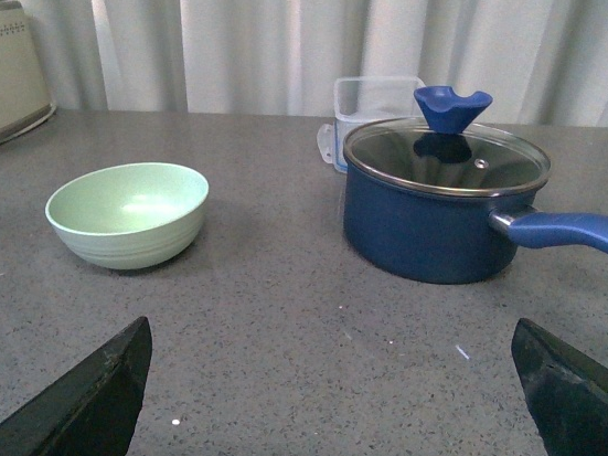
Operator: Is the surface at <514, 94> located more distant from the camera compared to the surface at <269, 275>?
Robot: yes
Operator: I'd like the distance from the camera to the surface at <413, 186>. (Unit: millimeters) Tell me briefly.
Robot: 329 millimetres, roughly.
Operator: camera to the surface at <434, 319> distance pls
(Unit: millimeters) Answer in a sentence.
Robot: It's about 336 millimetres away.
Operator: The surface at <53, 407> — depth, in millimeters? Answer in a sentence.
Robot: The surface at <53, 407> sits about 68 millimetres away.
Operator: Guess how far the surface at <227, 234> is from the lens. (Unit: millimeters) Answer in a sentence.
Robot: The camera is 434 millimetres from the surface at <227, 234>.
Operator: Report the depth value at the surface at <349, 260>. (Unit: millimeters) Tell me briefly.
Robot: Close to 404 millimetres.
